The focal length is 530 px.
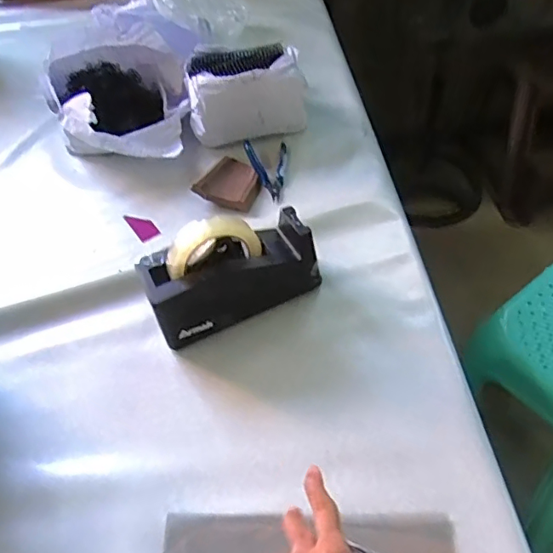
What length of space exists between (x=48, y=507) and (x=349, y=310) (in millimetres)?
381

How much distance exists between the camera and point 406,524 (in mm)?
481

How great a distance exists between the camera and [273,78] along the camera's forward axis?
819 mm

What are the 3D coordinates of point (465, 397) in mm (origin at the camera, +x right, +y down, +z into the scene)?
(196, 126, 549)

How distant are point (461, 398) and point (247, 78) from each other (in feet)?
1.793

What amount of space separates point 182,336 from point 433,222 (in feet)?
5.319

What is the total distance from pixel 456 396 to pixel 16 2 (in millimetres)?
1420

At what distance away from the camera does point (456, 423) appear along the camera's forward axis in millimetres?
534

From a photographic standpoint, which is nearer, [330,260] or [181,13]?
[330,260]

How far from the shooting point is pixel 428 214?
2.024 meters

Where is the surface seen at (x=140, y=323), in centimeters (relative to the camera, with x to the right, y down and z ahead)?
(-16.6, 5.8, 64.7)

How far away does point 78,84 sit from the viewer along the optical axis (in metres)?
0.845

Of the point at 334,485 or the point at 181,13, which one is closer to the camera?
the point at 334,485

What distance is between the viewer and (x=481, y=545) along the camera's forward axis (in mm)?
462

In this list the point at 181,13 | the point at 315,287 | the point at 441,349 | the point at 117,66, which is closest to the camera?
the point at 441,349

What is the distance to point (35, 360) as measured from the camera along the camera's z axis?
63.3cm

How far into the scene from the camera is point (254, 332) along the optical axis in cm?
62.2

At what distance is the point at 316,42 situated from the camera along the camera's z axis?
43.53 inches

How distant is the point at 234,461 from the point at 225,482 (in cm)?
2.2

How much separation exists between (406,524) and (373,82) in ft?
5.160

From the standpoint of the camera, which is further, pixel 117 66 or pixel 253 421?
pixel 117 66

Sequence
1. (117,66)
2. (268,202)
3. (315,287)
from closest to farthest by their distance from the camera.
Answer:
(315,287) → (268,202) → (117,66)

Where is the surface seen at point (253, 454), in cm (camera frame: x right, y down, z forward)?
(-2.3, 17.8, 53.0)
